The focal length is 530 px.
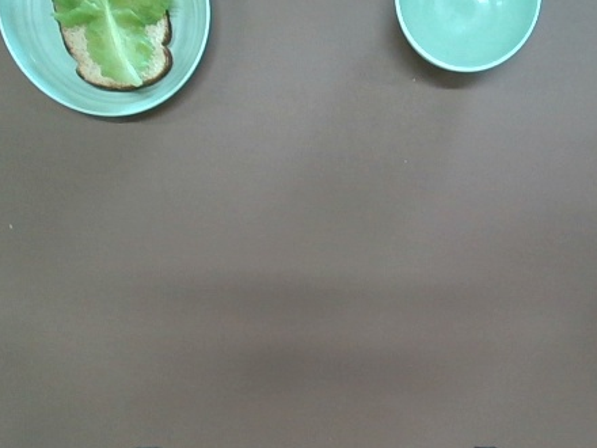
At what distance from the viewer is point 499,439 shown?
56.4cm

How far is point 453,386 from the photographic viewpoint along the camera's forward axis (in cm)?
56.2

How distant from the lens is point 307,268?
1.843ft

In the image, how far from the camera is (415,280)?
55.5cm

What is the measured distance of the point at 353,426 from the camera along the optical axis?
1.885 feet

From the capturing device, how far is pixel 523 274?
0.547 metres

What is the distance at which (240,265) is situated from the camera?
56.7 cm

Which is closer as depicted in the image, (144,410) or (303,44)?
(303,44)

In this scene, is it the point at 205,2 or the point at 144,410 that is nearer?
the point at 205,2

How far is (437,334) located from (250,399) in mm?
220

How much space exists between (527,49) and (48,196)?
51.7 cm

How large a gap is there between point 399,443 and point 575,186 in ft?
1.125

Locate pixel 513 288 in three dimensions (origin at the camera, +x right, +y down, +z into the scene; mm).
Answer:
(234, 70, 549)

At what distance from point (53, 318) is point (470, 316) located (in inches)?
17.78

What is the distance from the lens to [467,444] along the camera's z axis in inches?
22.32

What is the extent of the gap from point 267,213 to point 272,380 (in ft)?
0.603

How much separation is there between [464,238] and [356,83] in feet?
0.646

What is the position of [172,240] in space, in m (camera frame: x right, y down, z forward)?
(-0.131, 0.019, 0.570)

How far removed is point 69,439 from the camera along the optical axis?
59.9 centimetres

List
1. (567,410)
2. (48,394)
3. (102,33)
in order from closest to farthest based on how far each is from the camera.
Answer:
(102,33), (567,410), (48,394)

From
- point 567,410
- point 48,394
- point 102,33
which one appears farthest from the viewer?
point 48,394

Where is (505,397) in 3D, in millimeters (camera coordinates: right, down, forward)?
(232, 194, 559)
